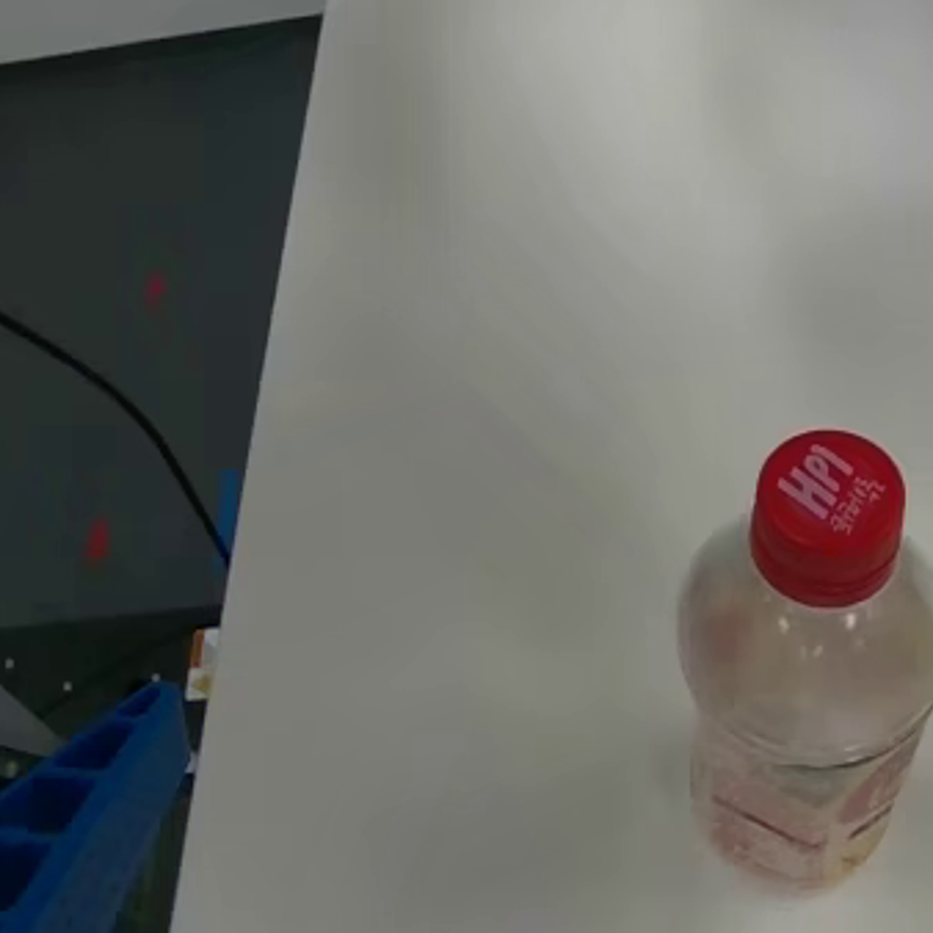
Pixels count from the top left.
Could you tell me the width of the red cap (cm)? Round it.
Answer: The red cap has a width of 3 cm.
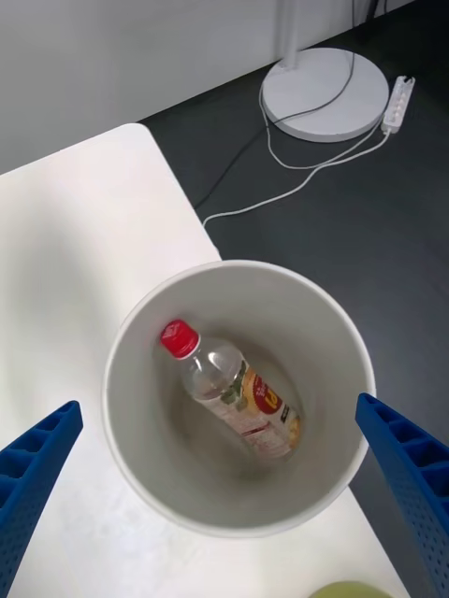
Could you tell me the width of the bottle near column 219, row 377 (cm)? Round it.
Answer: The bottle near column 219, row 377 has a width of 6 cm.
